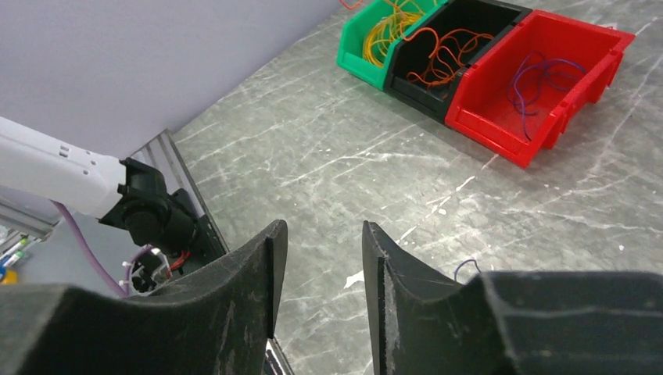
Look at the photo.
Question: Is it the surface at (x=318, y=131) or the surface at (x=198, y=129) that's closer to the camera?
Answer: surface at (x=318, y=131)

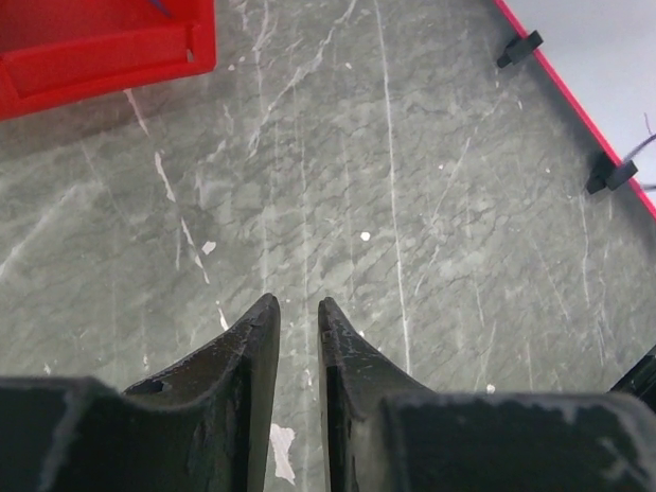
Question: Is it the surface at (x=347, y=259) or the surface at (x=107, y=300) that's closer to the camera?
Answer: surface at (x=107, y=300)

